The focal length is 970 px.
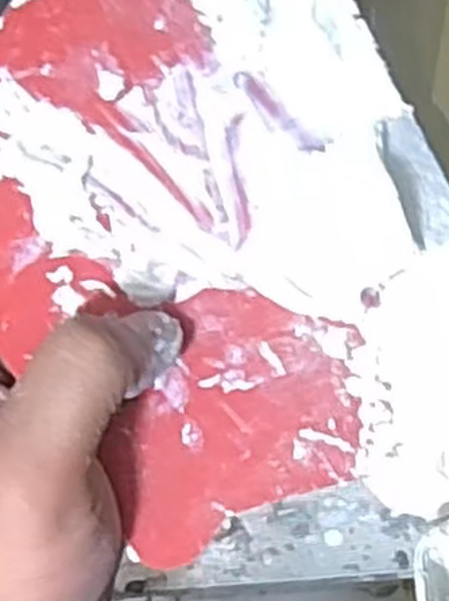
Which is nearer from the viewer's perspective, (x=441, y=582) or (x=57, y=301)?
(x=57, y=301)

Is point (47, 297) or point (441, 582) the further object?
point (441, 582)

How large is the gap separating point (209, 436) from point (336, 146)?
87 millimetres

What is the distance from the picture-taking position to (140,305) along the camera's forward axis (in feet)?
0.85

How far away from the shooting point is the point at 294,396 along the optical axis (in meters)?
0.27

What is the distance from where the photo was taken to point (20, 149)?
0.25 metres

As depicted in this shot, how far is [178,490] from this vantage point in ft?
0.85

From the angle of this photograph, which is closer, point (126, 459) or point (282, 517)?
point (126, 459)

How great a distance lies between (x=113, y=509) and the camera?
0.25m

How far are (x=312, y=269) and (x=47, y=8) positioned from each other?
93 mm

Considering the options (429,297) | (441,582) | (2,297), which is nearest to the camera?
(2,297)

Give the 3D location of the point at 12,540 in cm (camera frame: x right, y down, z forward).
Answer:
(-4.9, 5.5, 22.5)

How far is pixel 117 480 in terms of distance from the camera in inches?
10.09

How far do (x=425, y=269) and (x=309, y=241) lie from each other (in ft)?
0.12

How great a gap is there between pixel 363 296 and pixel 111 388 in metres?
0.08

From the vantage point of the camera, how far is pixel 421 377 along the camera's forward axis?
275 millimetres

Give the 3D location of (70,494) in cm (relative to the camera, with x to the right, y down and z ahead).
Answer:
(-3.6, 4.5, 22.6)

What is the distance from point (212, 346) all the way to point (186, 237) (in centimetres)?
3.0

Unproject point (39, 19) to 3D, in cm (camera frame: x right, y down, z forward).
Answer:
(-4.5, -6.9, 25.2)

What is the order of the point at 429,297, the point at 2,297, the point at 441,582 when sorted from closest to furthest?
the point at 2,297 → the point at 429,297 → the point at 441,582

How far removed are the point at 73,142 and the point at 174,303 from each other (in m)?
0.05

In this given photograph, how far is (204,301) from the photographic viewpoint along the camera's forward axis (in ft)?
0.86

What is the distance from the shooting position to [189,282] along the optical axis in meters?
0.26
